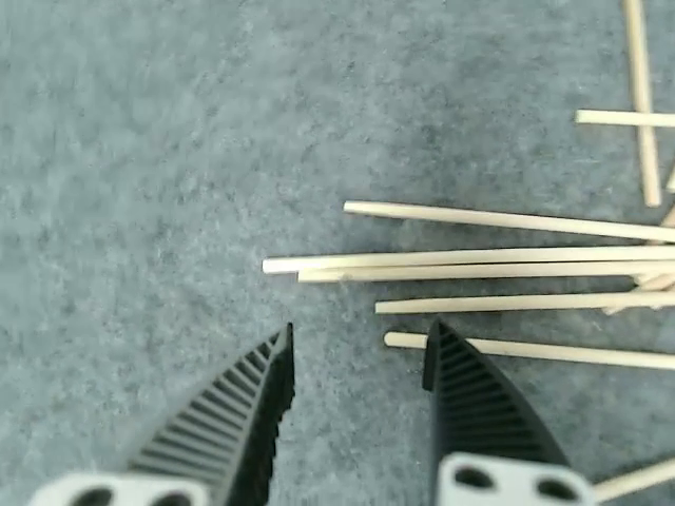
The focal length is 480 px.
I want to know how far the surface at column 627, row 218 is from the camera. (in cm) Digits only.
20.6
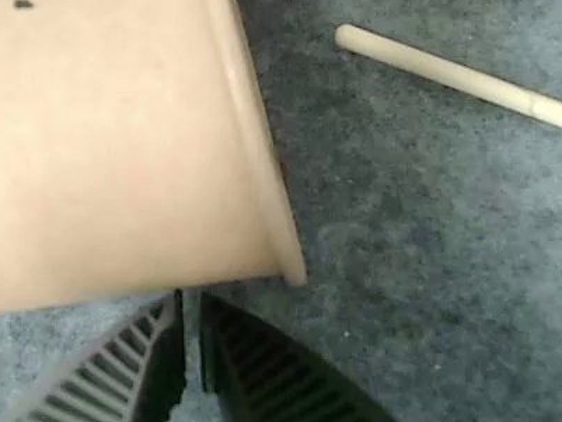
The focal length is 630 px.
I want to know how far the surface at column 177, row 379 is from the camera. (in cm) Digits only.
11.9
